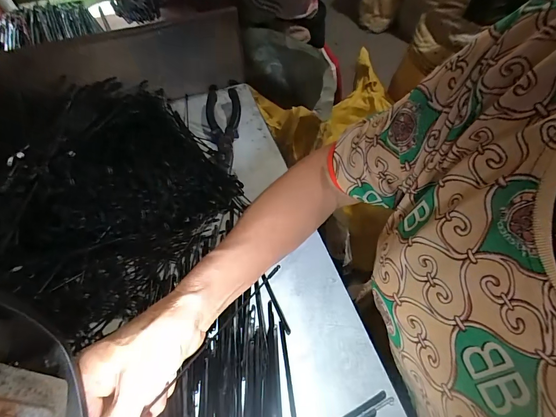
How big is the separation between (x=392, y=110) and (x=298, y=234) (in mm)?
140

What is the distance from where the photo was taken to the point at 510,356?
188 millimetres

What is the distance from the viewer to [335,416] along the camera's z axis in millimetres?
272

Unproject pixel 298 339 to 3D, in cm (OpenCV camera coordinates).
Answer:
(2.0, 12.7, 31.2)

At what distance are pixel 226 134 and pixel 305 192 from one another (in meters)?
0.205

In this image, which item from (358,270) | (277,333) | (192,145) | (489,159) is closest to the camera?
(489,159)

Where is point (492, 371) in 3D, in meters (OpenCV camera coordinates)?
(0.130, 0.099, 0.196)

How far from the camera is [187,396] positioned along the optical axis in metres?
0.282

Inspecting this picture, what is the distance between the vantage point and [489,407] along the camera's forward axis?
195mm

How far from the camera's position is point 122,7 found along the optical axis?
0.746 m

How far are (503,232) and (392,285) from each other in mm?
96

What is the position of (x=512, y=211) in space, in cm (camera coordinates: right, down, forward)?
(13.1, 0.2, 18.0)

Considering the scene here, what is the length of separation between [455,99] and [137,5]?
0.790m

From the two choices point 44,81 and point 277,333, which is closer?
point 277,333

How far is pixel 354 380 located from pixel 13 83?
0.551m

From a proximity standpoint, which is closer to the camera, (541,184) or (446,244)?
(541,184)

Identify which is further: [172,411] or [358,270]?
[358,270]

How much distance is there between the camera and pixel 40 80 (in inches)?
17.59

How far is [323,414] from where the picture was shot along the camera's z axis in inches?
10.79

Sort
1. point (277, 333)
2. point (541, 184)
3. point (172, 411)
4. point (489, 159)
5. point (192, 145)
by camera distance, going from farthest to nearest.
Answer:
1. point (192, 145)
2. point (277, 333)
3. point (172, 411)
4. point (489, 159)
5. point (541, 184)

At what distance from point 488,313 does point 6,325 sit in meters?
0.270

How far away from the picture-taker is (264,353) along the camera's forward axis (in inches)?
11.98

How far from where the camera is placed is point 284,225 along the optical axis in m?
0.302
